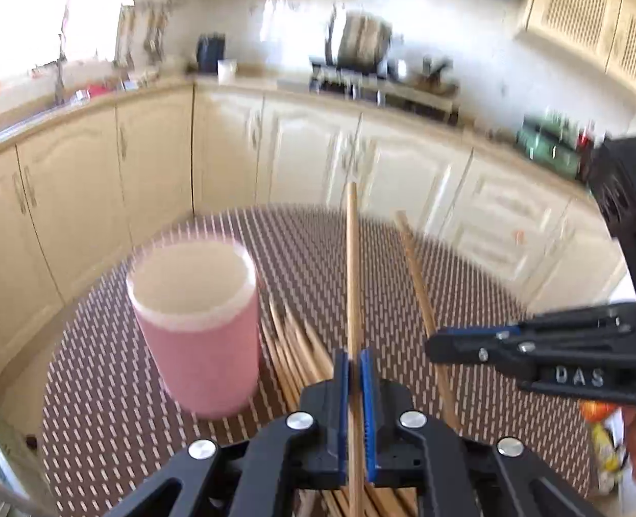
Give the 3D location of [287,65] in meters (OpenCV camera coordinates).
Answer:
(-0.213, -1.166, 1.650)

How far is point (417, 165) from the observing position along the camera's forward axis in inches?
44.29

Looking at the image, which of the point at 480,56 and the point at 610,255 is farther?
the point at 480,56

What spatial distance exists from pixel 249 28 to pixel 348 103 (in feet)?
3.77

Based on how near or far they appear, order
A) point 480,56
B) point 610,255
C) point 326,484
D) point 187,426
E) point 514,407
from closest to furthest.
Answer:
1. point 326,484
2. point 187,426
3. point 514,407
4. point 610,255
5. point 480,56

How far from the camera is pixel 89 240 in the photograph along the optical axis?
3.611 feet

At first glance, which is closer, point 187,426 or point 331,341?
point 187,426

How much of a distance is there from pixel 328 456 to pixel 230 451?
0.03 metres

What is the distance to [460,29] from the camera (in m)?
1.22

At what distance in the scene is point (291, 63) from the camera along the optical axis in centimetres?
163.3

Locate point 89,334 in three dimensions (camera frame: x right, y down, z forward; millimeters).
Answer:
(-227, 68, 243)

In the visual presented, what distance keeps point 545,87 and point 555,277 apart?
104.0 centimetres

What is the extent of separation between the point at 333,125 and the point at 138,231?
1026 millimetres

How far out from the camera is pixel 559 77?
1.11 m

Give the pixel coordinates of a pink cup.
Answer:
(200, 336)

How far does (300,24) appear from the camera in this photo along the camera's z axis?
1.49 metres

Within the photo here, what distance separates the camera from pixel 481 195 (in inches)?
42.61

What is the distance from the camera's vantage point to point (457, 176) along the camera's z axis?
108.5 cm
